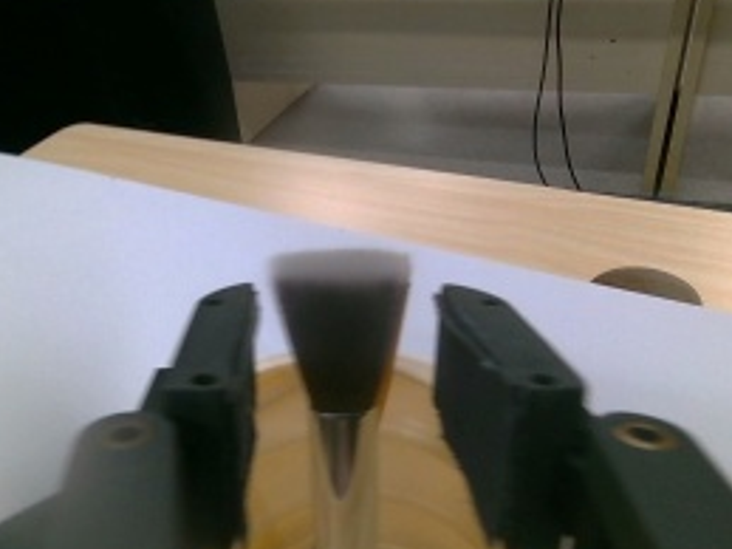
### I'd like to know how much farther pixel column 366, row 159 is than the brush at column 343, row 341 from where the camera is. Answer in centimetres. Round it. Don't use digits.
One hundred sixty-five centimetres.

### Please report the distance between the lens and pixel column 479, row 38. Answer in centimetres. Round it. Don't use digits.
One hundred thirty-eight centimetres.

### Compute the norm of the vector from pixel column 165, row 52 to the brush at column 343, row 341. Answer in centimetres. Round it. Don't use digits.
One hundred thirty-four centimetres.

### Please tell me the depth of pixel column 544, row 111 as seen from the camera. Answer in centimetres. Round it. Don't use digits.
One hundred forty-eight centimetres.

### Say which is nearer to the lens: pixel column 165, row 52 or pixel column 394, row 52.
Pixel column 165, row 52.

